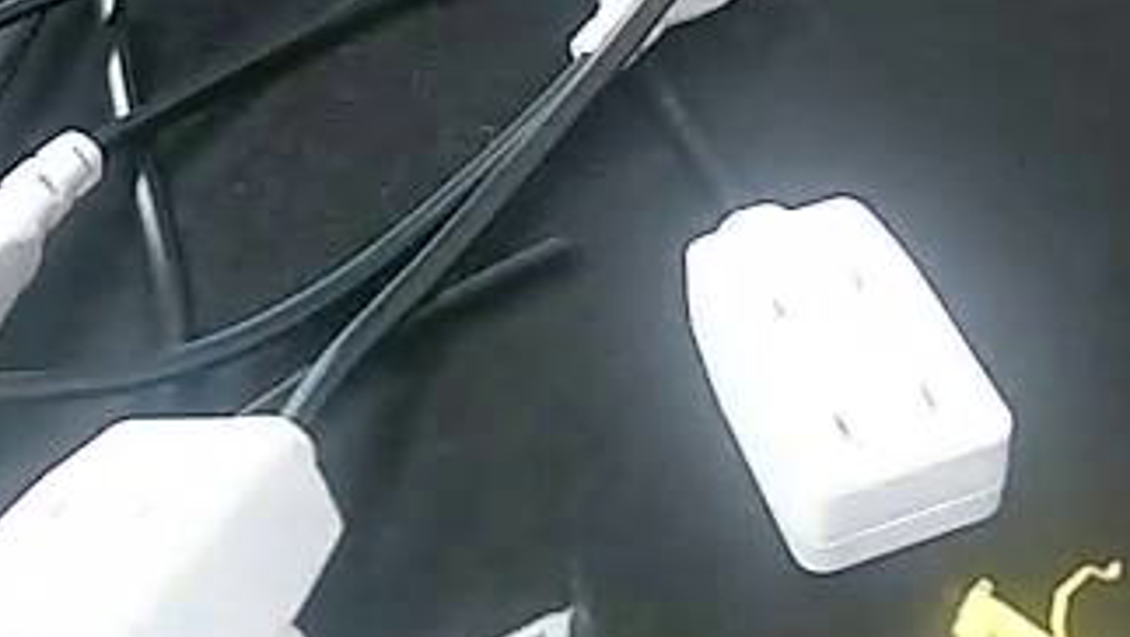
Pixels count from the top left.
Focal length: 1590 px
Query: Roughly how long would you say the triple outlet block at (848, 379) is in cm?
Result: About 5.3 cm.
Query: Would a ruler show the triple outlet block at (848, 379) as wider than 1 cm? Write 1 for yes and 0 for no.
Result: 1
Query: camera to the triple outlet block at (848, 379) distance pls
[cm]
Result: 20.5 cm.
